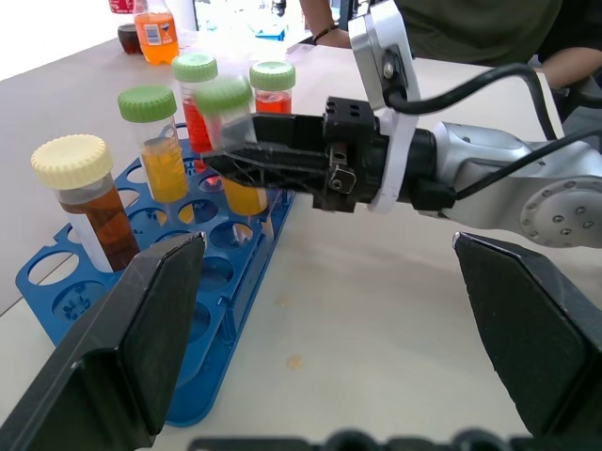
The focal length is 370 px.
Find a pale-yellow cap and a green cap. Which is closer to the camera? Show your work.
Pale-yellow cap: at (71, 162), depth ≈ 17.7 cm
Green cap: at (143, 103), depth ≈ 21.7 cm
Compare the depths: 17.7 < 21.7
Closer to the camera: pale-yellow cap
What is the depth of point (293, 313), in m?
0.260
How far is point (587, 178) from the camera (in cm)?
19.4
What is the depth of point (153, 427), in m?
0.070
